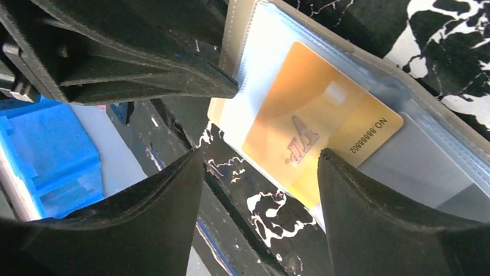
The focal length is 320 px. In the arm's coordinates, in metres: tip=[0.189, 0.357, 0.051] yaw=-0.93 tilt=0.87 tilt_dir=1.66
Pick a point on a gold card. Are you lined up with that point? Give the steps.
Gold card: at (320, 113)
Going straight down, the gripper lands at: (286, 137)
Offset right in the image ≈ 0.019 m
Offset up in the image ≈ 0.021 m
Image right, in the arm's axes = (cos(yaw), sin(yaw)) = (cos(-0.93), sin(-0.93)) = (0.598, -0.802)
Image up, in the arm's axes = (-sin(yaw), cos(yaw)) = (0.802, 0.598)
Move = offset right × image right + offset up × image up = 0.019 × (0.598, -0.802) + 0.021 × (0.802, 0.598) = (0.028, -0.003) m
Goal = tip + move = (0.189, 0.357) + (0.028, -0.003) = (0.217, 0.354) m
Distance to move = √(0.028² + (-0.003)²) = 0.028 m
Lined up (within 0.02 m)? 0.028 ≥ 0.02, so no
